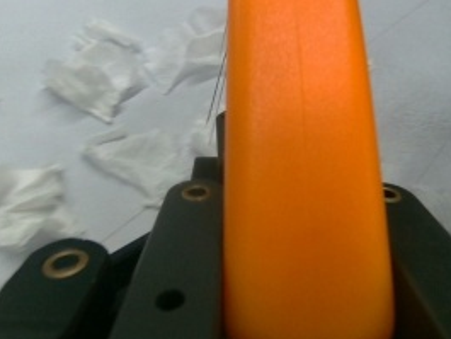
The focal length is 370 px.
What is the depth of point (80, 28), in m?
0.248
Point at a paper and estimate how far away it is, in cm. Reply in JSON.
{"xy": [17, 213], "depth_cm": 16.2}
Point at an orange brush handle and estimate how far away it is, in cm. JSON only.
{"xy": [308, 288], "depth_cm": 6.0}
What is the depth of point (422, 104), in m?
0.262
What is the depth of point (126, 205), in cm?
17.7
